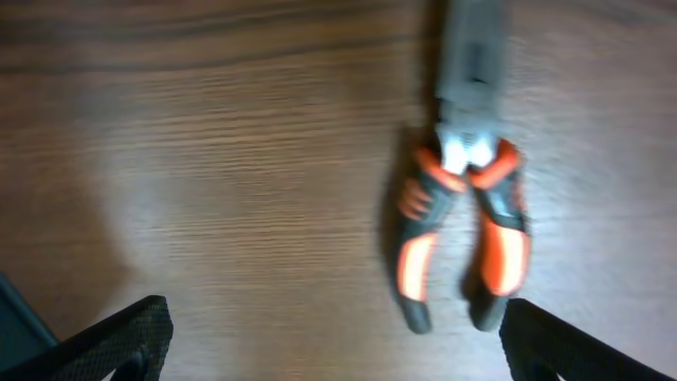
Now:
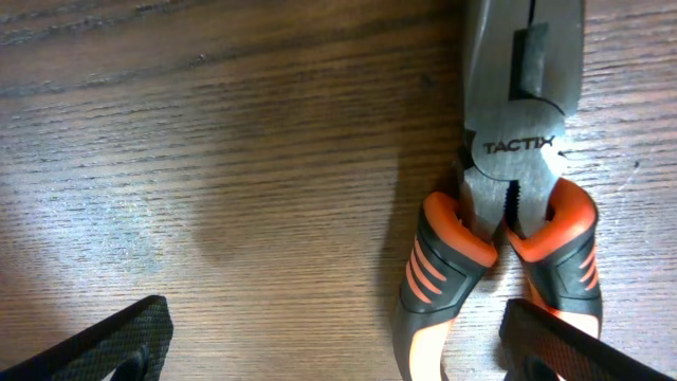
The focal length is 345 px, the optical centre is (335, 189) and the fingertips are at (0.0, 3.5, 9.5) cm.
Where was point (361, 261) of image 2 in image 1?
[369, 201]
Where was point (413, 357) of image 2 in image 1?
[405, 267]
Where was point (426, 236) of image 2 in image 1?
[417, 172]
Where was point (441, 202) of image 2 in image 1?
[424, 151]
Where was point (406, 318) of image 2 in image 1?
[400, 236]
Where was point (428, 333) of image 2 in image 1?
[416, 245]
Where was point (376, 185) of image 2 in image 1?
[382, 143]
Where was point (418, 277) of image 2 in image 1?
[410, 204]
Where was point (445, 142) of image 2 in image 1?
[429, 113]
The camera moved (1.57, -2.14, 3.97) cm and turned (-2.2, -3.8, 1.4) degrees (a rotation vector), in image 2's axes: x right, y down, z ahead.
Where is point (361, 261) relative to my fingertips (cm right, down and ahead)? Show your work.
Same point in image 1: (369, 201)
Lens distortion: small
Corrected for the turn = (369, 201) rotated by (2.2, 3.8, -1.4) degrees = (392, 187)
Parallax in y = 187 − 261 = -74 px
Pixels from centre = 187 − 189 = -2 px
Depth = (focal length × move down − pixels from centre × move ahead) / parallax = (345 × (-2.14) − (-2) × 3.97) / (-74) = (-738.3 − (-7.94)) / (-74) = -730.36 / (-74) = 9.9 cm
Right of the camera = (x − centre x) × depth / focal length = (361 − 335) × 9.9 / 345 = 0.7 cm
Down from the camera = (y − centre y) × depth / focal length = (261 − 189) × 9.9 / 345 = 2.1 cm
Offset = (right, down, depth) − fingertips = (0.7, 2.1, 9.9) − (0.0, 3.5, 9.5) = (0.7, -1.4, 0.4) cm
Between the fingers? maybe
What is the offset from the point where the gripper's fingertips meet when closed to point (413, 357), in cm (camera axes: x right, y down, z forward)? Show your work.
Same point in image 1: (405, 267)
Lens distortion: small
Corrected for the turn = (405, 267) rotated by (2.2, 3.8, -1.4) degrees = (430, 252)
Parallax in y = 252 − 357 = -105 px
Pixels from centre = 252 − 189 = 63 px
Depth = (focal length × move down − pixels from centre × move ahead) / parallax = (345 × (-2.14) − 63 × 3.97) / (-105) = (-738.3 − 250.11) / (-105) = -988.41 / (-105) = 9.4 cm
Right of the camera = (x − centre x) × depth / focal length = (413 − 335) × 9.4 / 345 = 2.1 cm
Down from the camera = (y − centre y) × depth / focal length = (357 − 189) × 9.4 / 345 = 4.6 cm
Offset = (right, down, depth) − fingertips = (2.1, 4.6, 9.4) − (0.0, 3.5, 9.5) = (2.1, 1.1, -0.1) cm
Between the fingers? maybe
